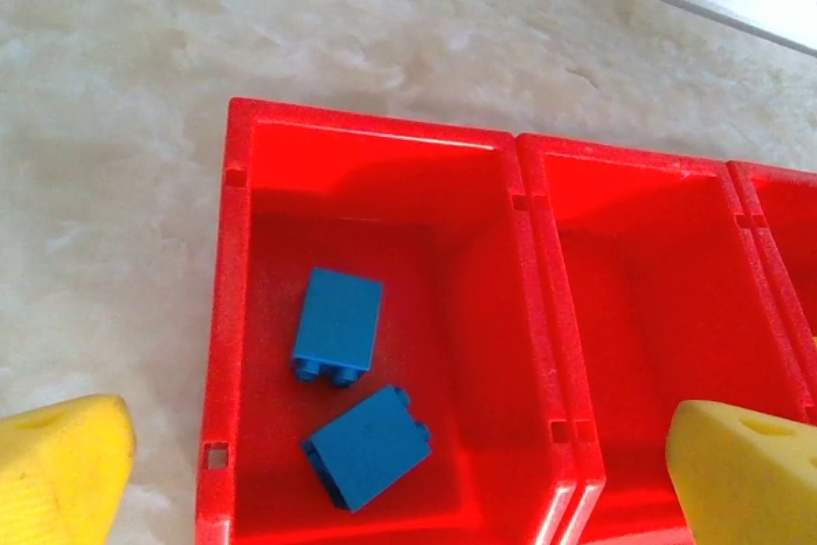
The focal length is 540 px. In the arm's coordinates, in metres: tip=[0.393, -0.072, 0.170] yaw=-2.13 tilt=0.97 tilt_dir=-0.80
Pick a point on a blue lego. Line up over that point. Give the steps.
Blue lego: pixel (372, 444)
Spot straight below the gripper: (277, 470)
Offset right in the image ≈ 0.031 m
Offset up in the image ≈ 0.009 m
Image right, in the arm's axes = (cos(yaw), sin(yaw)) = (cos(-2.13), sin(-2.13)) = (-0.531, -0.848)
Image up, in the arm's axes = (-sin(yaw), cos(yaw)) = (0.848, -0.531)
Move = offset right * image right + offset up * image up = 0.031 * (-0.531, -0.848) + 0.009 * (0.848, -0.531) = (-0.009, -0.031) m
New position = tip + move = (0.393, -0.072) + (-0.009, -0.031) = (0.384, -0.103) m
Length of the move = sqrt((-0.009)^2 + (-0.031)^2) = 0.032 m
Already lined up (within 0.02 m)? 0.032 >= 0.02, so no
